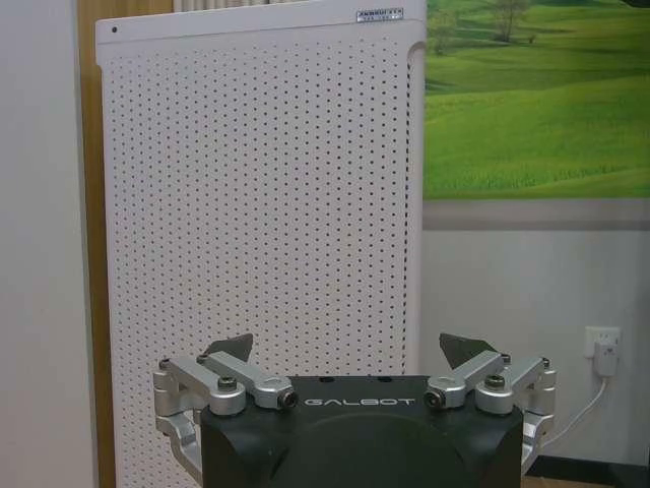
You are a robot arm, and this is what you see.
Q1. How long would a straight line from the spot at pixel (x=109, y=211) to the spot at pixel (x=411, y=148) be (cm)? Just the number.
A1. 51.9

Q2. distance from camera to the spot at pixel (x=254, y=283) (cm)? Just the number.
A2. 65.1

Q3. The spot at pixel (x=568, y=185) is how far from the camera (cm)? Just the number.
A3. 103.6

